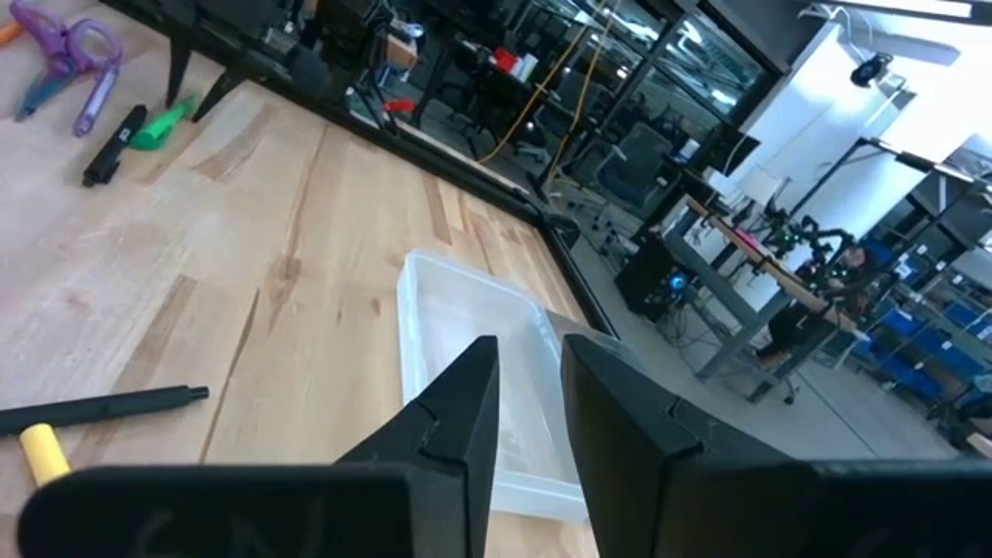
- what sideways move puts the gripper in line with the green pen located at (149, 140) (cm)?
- left by 27.0 centimeters
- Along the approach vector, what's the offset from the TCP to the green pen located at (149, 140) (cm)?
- 29.5 centimeters
